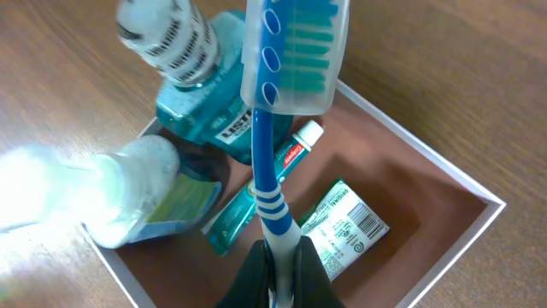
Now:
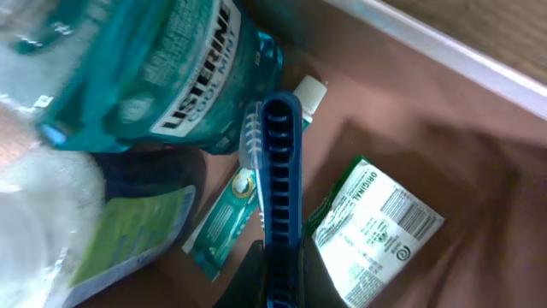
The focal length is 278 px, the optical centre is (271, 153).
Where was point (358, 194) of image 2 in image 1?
[334, 202]
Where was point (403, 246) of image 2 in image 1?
[359, 242]
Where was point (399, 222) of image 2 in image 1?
[358, 225]
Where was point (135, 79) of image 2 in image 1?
[224, 108]
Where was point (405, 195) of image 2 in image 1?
[365, 208]
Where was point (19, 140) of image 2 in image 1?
[90, 133]
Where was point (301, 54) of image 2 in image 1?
hidden
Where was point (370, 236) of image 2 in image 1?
[338, 231]
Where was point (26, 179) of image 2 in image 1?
[138, 152]
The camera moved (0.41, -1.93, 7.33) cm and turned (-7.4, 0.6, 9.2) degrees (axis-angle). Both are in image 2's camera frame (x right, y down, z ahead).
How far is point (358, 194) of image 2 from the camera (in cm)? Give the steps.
Match in image 1: (334, 202)
Lens distortion: small
Without the rotation = (334, 202) rotated by (7.4, -0.6, -9.2) degrees = (334, 155)
Parallax in y = 155 - 194 = -39 px
Pixels from centre = 155 - 153 = 2 px
Depth = (focal length * move down - pixels from centre * move ahead) / parallax = (278 * (-1.93) - 2 * 7.33) / (-39) = (-536.54 - 14.66) / (-39) = -551.2 / (-39) = 14.1 cm
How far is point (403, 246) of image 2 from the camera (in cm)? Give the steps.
Match in image 1: (359, 242)
Lens distortion: small
Without the rotation = (359, 242) rotated by (7.4, -0.6, -9.2) degrees = (363, 189)
Parallax in y = 189 - 246 = -57 px
Pixels from centre = 189 - 153 = 36 px
Depth = (focal length * move down - pixels from centre * move ahead) / parallax = (278 * (-1.93) - 36 * 7.33) / (-57) = (-536.54 - 263.88) / (-57) = -800.42 / (-57) = 14.0 cm
